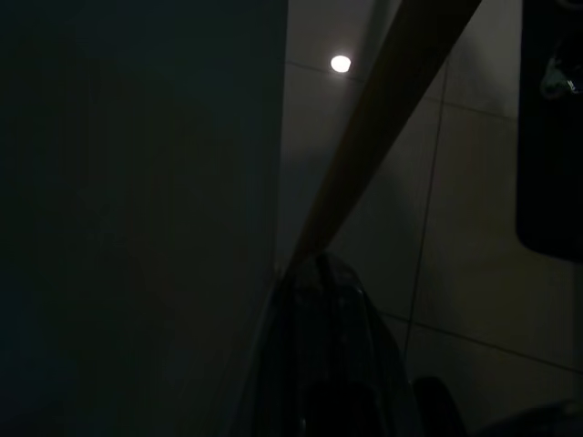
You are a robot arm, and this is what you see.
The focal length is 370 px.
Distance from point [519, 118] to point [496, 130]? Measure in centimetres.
Roughly 8.1 centimetres.
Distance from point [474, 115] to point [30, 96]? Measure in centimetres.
Roughly 105.6 centimetres.
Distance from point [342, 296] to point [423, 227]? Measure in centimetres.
Roughly 78.9 centimetres.
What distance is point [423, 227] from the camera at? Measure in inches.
It's about 32.2 inches away.
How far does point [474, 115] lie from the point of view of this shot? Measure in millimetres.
Somewhere near 946 millimetres.
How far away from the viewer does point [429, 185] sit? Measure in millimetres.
Close to 858 millimetres.
